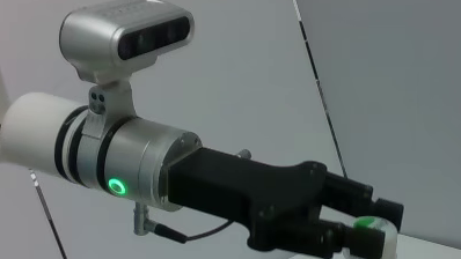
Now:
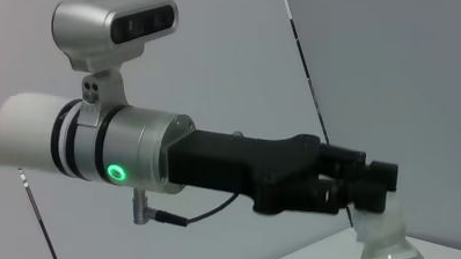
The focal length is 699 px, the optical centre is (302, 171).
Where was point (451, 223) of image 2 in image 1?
[459, 225]
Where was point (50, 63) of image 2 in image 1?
[60, 63]
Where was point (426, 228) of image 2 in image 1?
[434, 229]
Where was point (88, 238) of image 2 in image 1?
[97, 238]
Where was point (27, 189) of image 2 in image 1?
[37, 188]
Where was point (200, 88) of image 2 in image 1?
[209, 89]
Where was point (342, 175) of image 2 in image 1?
moved
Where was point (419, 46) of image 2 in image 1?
[428, 48]
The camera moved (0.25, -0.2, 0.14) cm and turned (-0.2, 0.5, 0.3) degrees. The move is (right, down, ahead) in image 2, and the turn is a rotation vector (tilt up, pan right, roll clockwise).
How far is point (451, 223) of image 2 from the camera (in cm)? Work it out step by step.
In image 1: (459, 225)
Lens distortion: small
Without the rotation = (459, 225) rotated by (0.2, -0.5, -0.3) degrees = (453, 222)
Disparity in x = 453 − 451 = 2 px, too small to triangulate
Estimated depth ≈ 84.9 cm
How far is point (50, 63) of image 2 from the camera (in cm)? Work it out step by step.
In image 1: (60, 63)
Lens distortion: small
Without the rotation = (60, 63) rotated by (0.2, -0.5, -0.3) degrees = (52, 61)
Disparity in x = 52 − 50 = 2 px, too small to triangulate
Estimated depth ≈ 85.8 cm
